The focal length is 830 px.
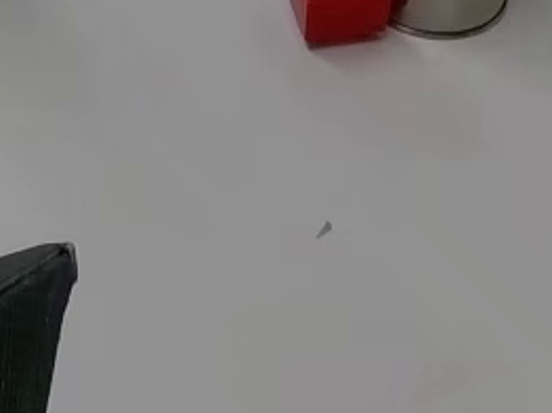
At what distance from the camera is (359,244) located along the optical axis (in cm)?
24.9

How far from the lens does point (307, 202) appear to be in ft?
0.85

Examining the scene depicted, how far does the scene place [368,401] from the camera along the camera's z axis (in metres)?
0.21

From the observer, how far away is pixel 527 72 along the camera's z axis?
0.30m

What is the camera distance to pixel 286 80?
290 mm

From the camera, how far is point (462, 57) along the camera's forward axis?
30.1cm

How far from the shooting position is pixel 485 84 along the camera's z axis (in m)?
0.29

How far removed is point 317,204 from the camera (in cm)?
25.8

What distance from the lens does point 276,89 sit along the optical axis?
28.7 centimetres
